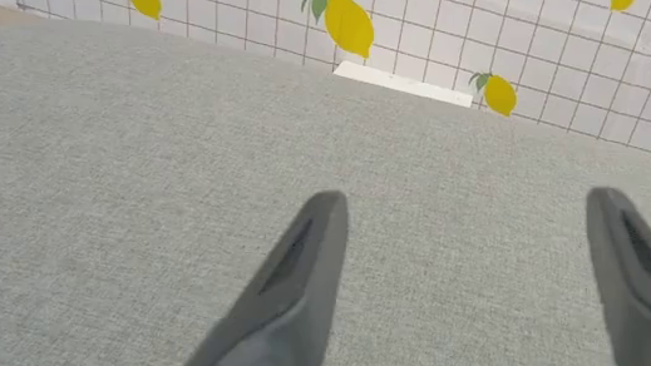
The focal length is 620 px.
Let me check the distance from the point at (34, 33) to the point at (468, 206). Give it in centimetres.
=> 33.7
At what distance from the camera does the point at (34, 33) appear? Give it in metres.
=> 0.470
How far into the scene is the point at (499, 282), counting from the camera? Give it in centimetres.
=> 27.4
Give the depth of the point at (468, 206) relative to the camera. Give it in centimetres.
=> 32.2
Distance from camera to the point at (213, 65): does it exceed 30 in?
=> no
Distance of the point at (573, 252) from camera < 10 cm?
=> no
